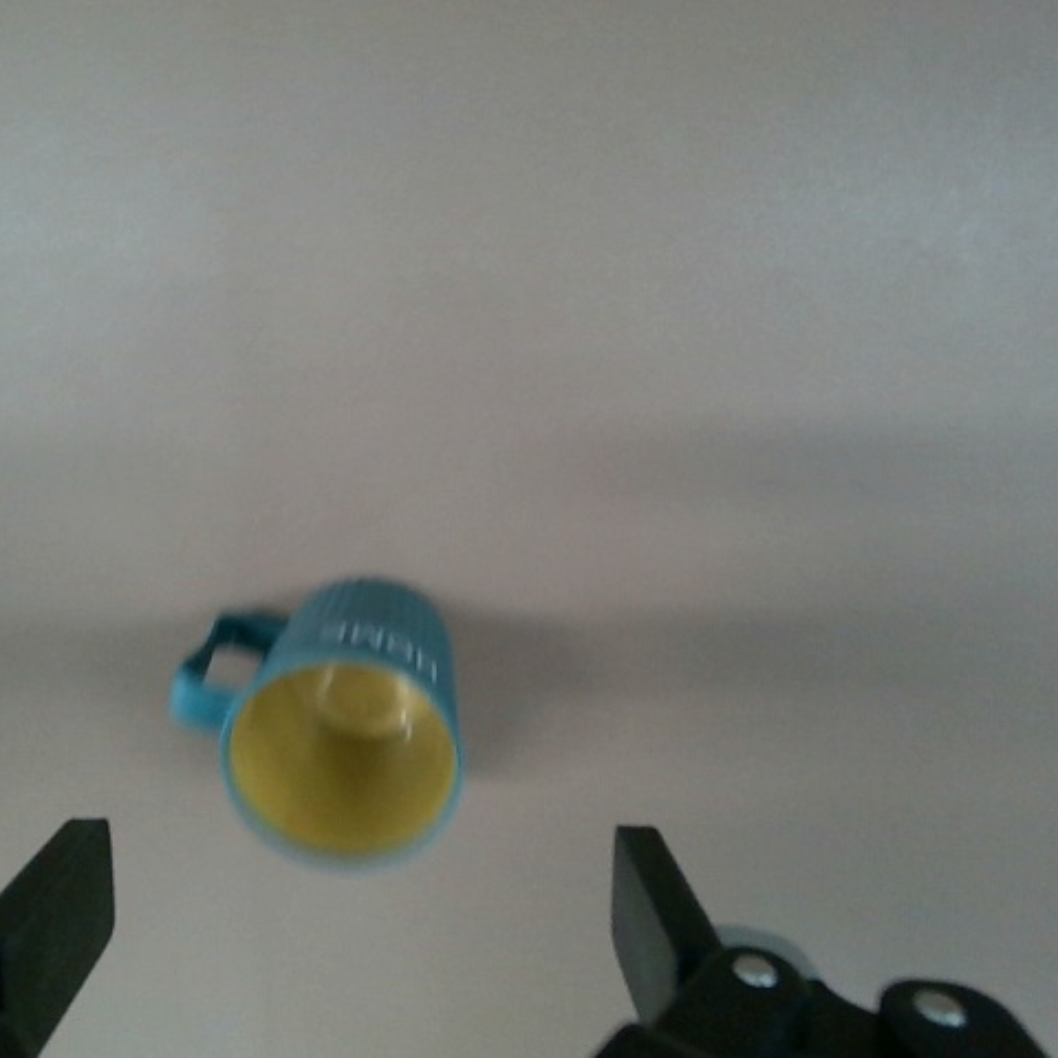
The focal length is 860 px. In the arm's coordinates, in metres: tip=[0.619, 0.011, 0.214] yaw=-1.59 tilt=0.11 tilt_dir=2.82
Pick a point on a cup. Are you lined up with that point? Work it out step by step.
Cup: at (340, 739)
Where the gripper would land: (412, 563)
Offset right in the picture: about -0.033 m
Offset up in the picture: about -0.078 m
Picture right, in the arm's axes = (cos(yaw), sin(yaw)) = (cos(-1.59), sin(-1.59)) = (-0.019, -1.000)
Picture up, in the arm's axes = (-sin(yaw), cos(yaw)) = (1.000, -0.019)
Move = offset right * picture right + offset up * picture up = -0.033 * (-0.019, -1.000) + (-0.078) * (1.000, -0.019) = (-0.077, 0.034) m
Goal = tip + move = (0.619, 0.011) + (-0.077, 0.034) = (0.542, 0.045) m
Distance to move = sqrt((-0.077)^2 + 0.034^2) = 0.084 m
Lined up (within 0.02 m)? 0.084 >= 0.02, so no
